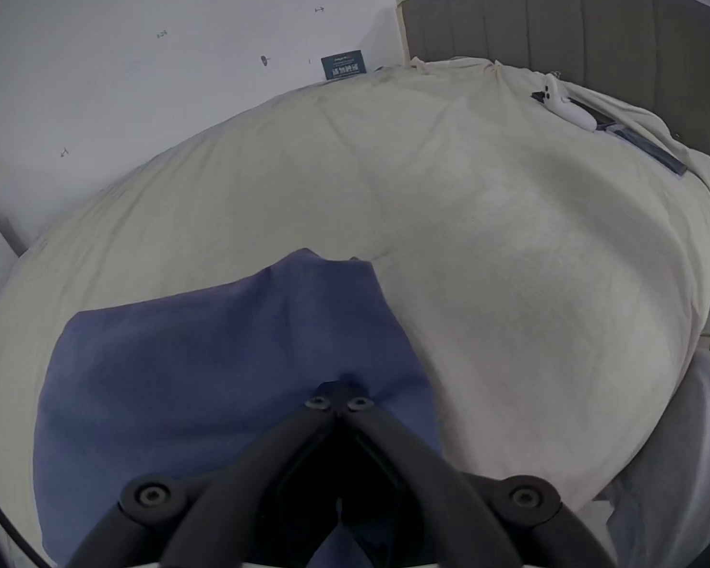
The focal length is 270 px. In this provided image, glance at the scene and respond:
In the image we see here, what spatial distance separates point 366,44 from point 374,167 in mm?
1033

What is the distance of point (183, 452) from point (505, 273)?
0.21 metres

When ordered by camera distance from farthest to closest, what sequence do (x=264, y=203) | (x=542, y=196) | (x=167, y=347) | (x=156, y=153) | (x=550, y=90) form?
1. (x=156, y=153)
2. (x=550, y=90)
3. (x=264, y=203)
4. (x=542, y=196)
5. (x=167, y=347)

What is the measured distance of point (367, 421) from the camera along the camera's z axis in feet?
0.26

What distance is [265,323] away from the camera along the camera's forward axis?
0.441ft

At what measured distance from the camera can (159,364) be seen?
123 mm

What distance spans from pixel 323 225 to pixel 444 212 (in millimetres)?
98

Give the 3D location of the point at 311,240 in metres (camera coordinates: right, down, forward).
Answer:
(-0.034, -0.034, 0.210)

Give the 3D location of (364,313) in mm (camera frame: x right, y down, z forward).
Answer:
(5, 14, 130)

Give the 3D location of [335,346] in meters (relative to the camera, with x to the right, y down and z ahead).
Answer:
(-0.008, 0.028, 0.119)

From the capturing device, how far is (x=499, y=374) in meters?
0.12

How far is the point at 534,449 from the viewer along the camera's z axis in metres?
0.09

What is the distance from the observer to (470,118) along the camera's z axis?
30.6 centimetres

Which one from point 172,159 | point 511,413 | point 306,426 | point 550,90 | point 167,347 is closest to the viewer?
point 306,426

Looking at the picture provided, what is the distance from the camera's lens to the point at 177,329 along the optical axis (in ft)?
0.44

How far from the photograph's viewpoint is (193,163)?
0.44 m

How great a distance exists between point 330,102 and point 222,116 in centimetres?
63.0

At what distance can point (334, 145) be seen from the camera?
323mm

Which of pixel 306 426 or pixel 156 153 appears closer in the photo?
pixel 306 426

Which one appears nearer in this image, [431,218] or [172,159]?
[431,218]

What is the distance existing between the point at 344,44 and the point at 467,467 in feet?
4.15

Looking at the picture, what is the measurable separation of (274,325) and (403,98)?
1.555 feet

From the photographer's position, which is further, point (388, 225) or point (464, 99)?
point (464, 99)
